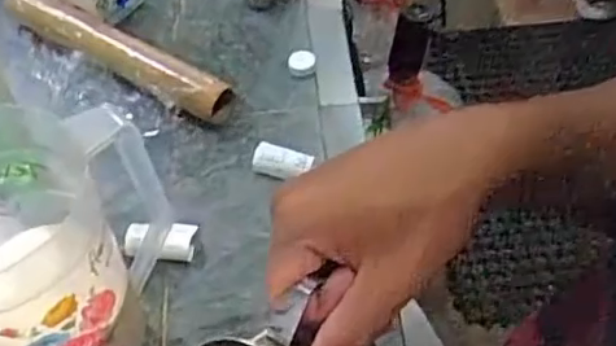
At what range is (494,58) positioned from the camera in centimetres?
153.8

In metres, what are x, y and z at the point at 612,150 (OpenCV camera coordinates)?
(0.143, -0.010, 0.353)

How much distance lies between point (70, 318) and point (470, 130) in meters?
0.28

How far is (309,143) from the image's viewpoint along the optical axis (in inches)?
28.36

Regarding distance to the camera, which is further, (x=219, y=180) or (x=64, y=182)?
(x=219, y=180)

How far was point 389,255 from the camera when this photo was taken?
1.044ft

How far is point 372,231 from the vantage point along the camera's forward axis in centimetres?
31.8

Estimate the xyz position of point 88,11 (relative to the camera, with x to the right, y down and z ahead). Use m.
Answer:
(-0.241, -0.179, 0.808)

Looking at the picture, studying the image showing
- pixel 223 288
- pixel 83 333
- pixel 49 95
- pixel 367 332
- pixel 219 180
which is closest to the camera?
pixel 367 332

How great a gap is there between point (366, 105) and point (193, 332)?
0.52 metres

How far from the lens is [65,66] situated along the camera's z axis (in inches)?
31.01

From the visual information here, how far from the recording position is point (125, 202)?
0.68 metres

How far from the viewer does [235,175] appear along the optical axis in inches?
27.94

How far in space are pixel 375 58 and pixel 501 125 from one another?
136.7cm

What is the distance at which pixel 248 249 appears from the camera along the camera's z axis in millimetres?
654

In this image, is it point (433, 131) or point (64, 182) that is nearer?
point (433, 131)

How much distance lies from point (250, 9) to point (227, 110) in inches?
7.05

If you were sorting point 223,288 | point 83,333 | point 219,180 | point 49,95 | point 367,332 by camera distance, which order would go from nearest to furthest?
point 367,332 < point 83,333 < point 223,288 < point 219,180 < point 49,95

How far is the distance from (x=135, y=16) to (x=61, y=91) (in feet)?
0.42

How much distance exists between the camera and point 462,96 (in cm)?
155.7

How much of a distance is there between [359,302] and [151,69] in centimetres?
50.1

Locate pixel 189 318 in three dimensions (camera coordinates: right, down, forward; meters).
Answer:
(-0.097, 0.120, 0.612)

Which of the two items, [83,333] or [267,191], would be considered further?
[267,191]
